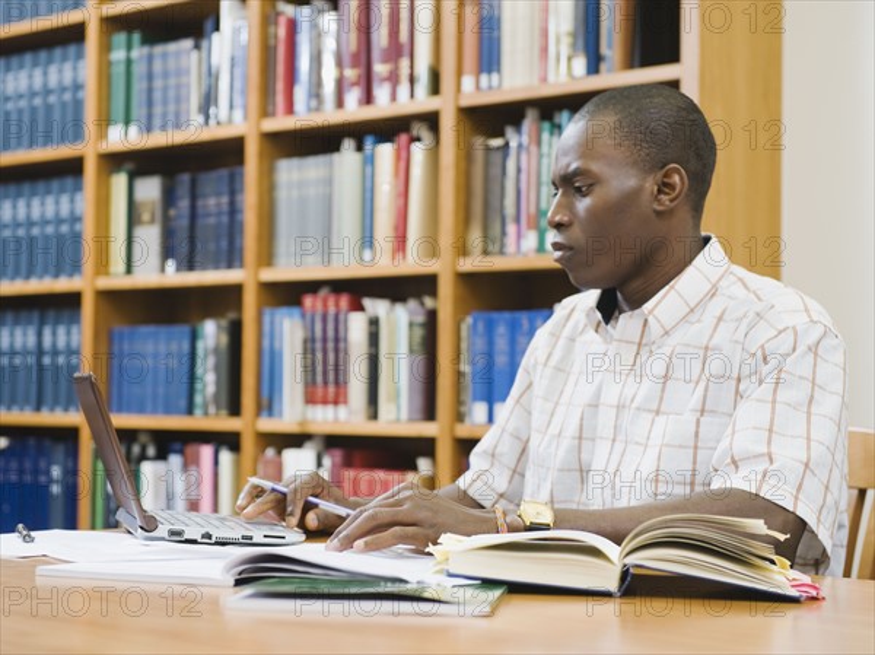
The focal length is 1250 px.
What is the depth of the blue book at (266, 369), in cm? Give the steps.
Edges: (268, 307), (264, 417)
Actual size: about 25.7 cm
Apparent size = sqrt((268 - 264)^2 + (417 - 307)^2) = 110 px
Distance from the camera = focal length * actual size / apparent size = 1250 * 25.7 / 110 = 292.0 cm
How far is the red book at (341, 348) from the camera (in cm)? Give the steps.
Edges: (350, 293), (339, 419)
Actual size: about 28.2 cm
Apparent size = sqrt((350 - 339)^2 + (419 - 293)^2) = 126 px
Distance from the camera = focal length * actual size / apparent size = 1250 * 28.2 / 126 = 279.8 cm
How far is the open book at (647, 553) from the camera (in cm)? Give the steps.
Edges: (427, 550), (787, 560)
Actual size: about 31.3 cm
Apparent size = sqrt((787 - 427)^2 + (560 - 550)^2) = 360 px
Distance from the camera = focal length * actual size / apparent size = 1250 * 31.3 / 360 = 108.7 cm
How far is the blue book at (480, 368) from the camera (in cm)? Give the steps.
Edges: (480, 312), (479, 424)
Actual size: about 23.3 cm
Apparent size = sqrt((480 - 479)^2 + (424 - 312)^2) = 112 px
Distance from the camera = focal length * actual size / apparent size = 1250 * 23.3 / 112 = 260.0 cm
